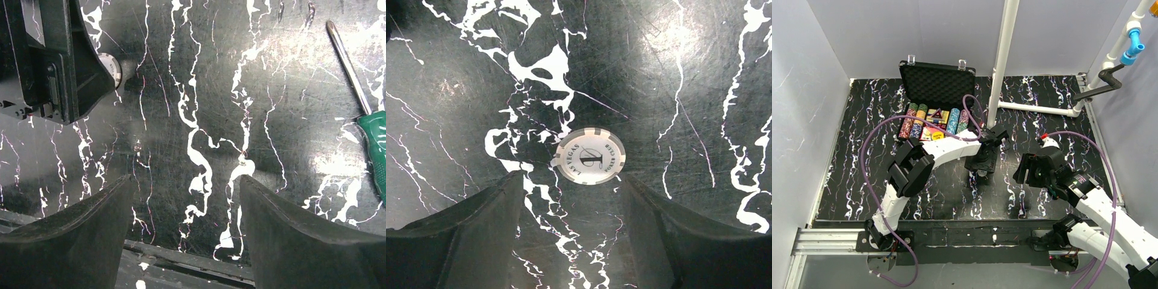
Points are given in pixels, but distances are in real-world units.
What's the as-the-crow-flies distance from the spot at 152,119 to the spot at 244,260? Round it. 7 inches
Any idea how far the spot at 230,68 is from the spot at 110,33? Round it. 5 inches
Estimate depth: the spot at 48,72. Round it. 7 inches
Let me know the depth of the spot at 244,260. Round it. 10 inches
